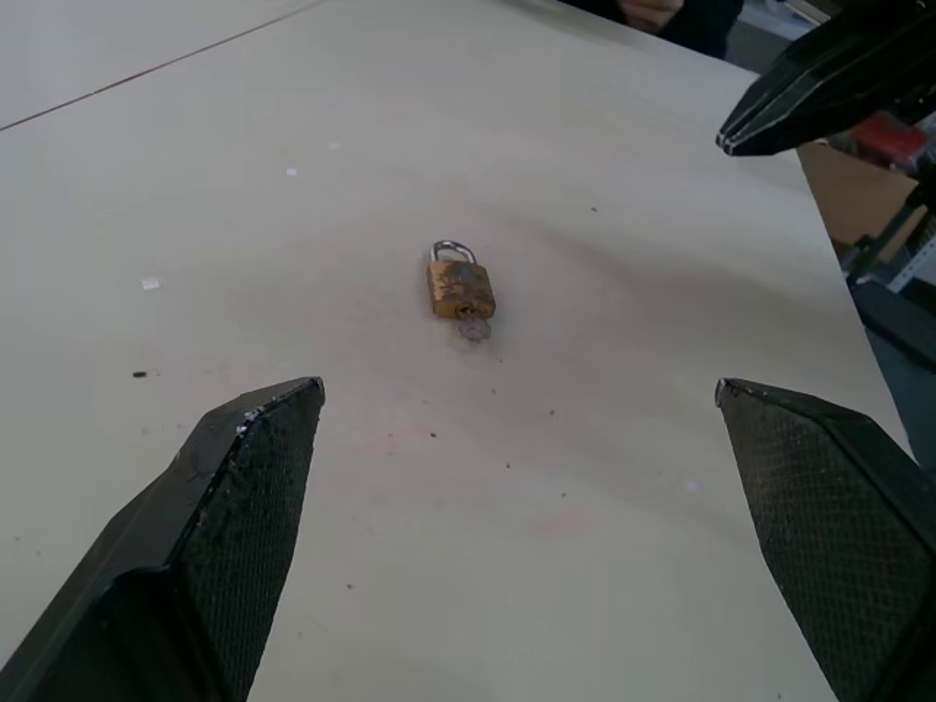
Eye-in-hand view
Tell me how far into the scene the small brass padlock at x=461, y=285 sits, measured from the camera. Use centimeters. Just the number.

21.9

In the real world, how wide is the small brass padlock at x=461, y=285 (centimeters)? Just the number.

2.5

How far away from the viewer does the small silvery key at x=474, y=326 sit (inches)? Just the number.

8.6

